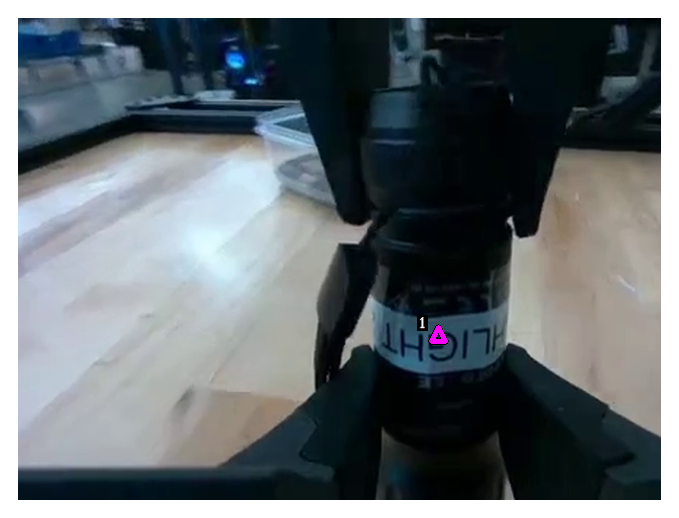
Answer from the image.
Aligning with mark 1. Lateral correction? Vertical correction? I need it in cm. left: 0.2, then up: 1.8
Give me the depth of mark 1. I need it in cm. 8.4
